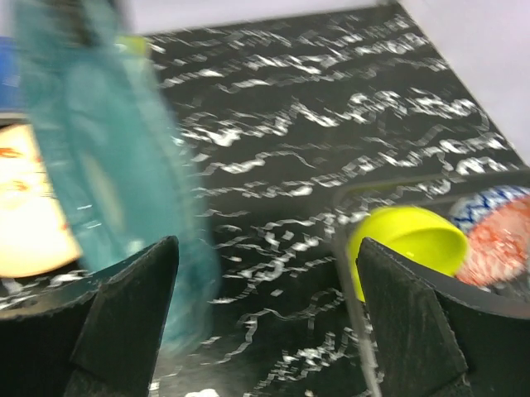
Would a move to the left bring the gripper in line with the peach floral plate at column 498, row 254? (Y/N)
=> N
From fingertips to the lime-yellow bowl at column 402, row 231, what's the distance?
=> around 155 mm
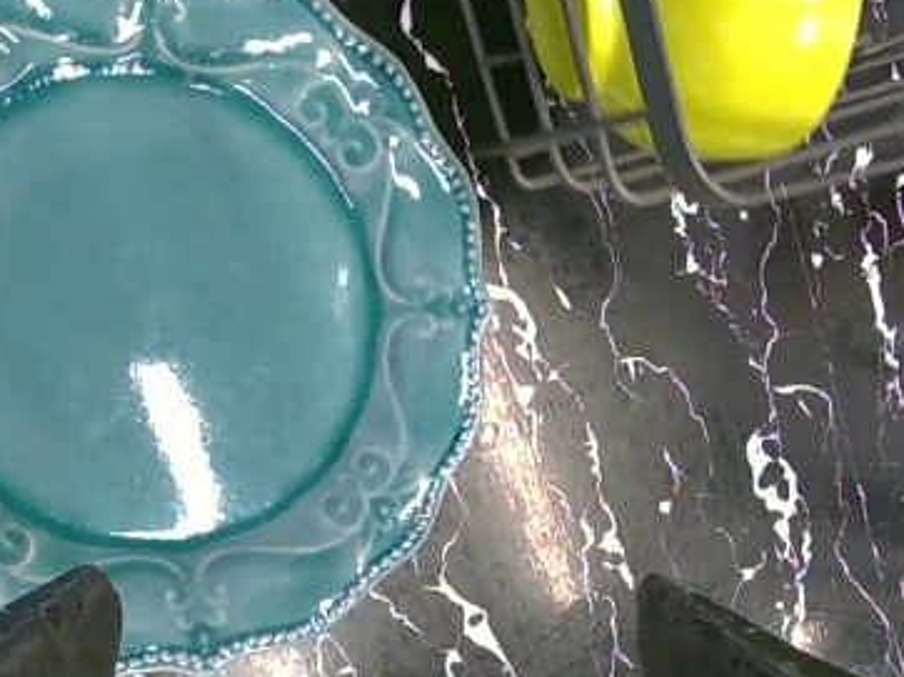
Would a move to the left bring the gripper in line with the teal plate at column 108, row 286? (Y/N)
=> Y
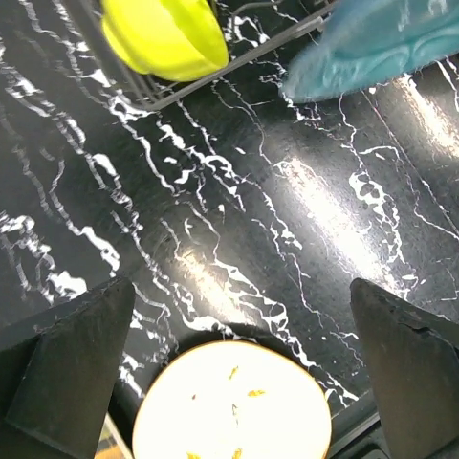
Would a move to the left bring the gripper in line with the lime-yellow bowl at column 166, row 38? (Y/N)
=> Y
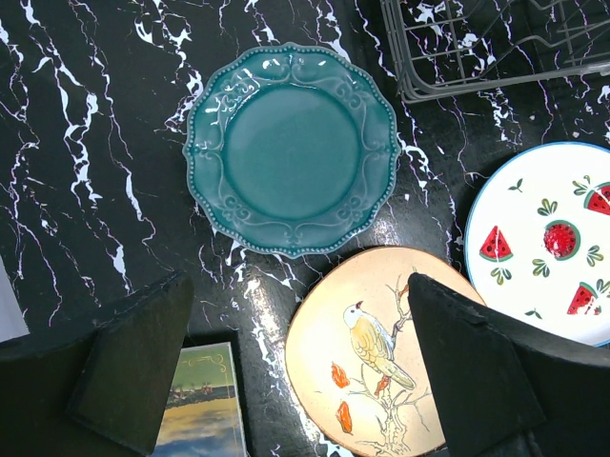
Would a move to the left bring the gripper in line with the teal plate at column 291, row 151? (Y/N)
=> Y
